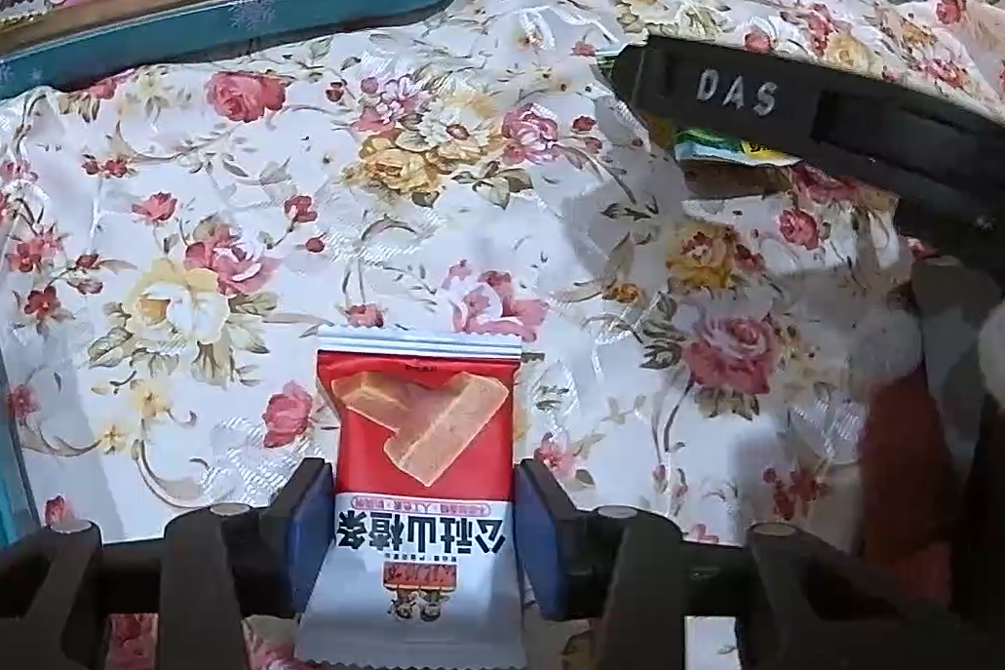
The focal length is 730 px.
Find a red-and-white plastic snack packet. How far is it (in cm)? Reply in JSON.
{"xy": [417, 580], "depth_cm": 14.0}
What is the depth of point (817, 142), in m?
0.119
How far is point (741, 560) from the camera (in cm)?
8.8
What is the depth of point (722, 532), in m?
0.162
